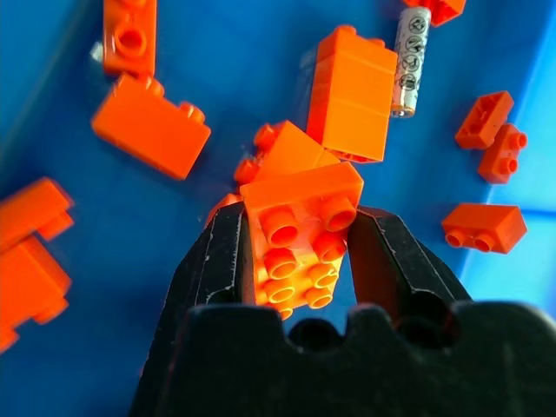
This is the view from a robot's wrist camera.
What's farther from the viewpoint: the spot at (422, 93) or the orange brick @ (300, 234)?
The more distant is the spot at (422, 93).

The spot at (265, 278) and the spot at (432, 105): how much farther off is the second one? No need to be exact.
The gap is 6 centimeters.

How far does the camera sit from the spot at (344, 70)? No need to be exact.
13 centimeters.

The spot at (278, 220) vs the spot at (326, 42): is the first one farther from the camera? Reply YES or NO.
NO

